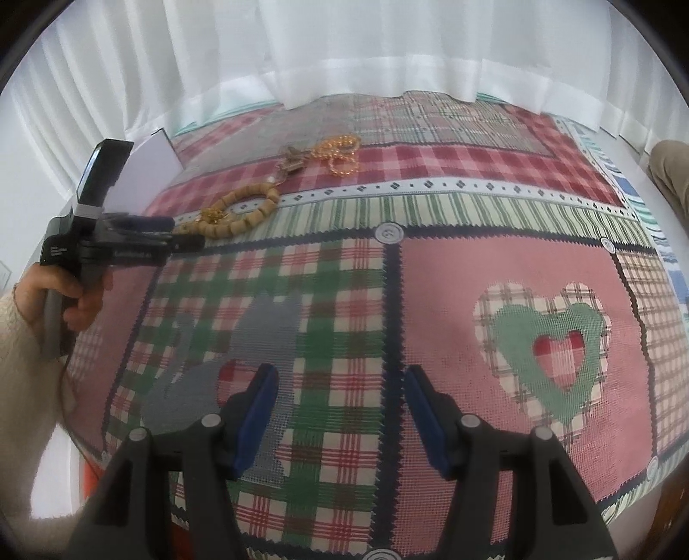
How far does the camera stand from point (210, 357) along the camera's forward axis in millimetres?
182

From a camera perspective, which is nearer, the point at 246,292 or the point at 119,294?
the point at 246,292

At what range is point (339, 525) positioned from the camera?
0.110m

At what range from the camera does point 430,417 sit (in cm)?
8.0

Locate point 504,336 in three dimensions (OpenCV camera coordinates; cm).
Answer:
(10.9, 2.6, 15.0)

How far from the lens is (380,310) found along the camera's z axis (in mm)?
177

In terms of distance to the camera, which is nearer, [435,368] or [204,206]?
[435,368]

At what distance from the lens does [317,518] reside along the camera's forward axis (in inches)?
4.48

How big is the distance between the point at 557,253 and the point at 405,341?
0.542ft

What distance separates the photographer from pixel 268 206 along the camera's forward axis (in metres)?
0.249

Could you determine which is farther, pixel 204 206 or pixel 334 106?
pixel 334 106

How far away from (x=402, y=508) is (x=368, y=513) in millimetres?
19

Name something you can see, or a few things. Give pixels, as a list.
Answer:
- cream sleeve [29,409]
- bracelet [264,210]

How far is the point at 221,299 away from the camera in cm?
20.9

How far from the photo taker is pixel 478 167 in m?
0.244

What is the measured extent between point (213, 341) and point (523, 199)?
318 millimetres

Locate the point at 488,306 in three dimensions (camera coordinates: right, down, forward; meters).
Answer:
(0.103, 0.006, 0.163)

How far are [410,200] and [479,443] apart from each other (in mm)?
215
